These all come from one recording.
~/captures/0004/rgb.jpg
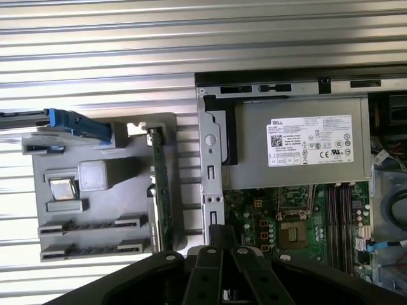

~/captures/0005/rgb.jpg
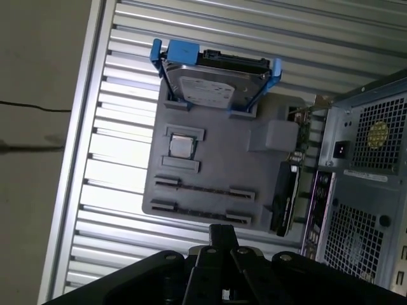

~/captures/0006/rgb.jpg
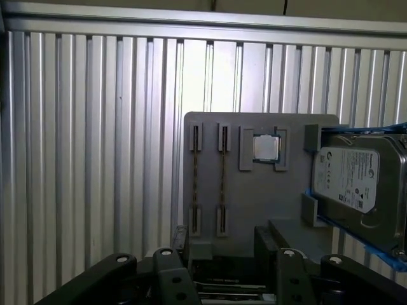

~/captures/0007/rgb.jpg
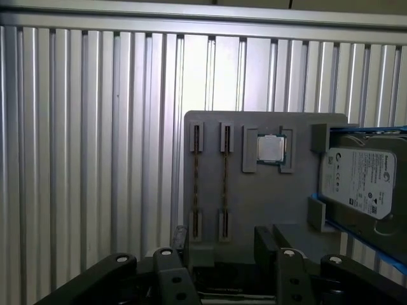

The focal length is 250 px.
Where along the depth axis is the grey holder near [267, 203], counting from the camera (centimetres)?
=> 31.9 centimetres
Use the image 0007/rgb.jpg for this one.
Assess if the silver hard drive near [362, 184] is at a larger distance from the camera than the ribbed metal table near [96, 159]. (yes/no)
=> no
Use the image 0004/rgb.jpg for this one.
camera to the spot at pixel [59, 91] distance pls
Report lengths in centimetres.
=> 37.6 centimetres
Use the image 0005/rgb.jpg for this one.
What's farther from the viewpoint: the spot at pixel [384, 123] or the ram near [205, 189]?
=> the ram near [205, 189]
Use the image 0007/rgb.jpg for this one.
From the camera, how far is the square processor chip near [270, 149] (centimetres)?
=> 30.6 centimetres
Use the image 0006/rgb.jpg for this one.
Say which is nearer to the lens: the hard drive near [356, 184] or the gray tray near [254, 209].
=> the hard drive
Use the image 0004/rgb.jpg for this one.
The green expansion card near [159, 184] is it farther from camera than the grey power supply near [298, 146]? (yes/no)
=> yes
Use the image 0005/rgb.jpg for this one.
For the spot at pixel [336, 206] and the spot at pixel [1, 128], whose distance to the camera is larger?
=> the spot at pixel [1, 128]
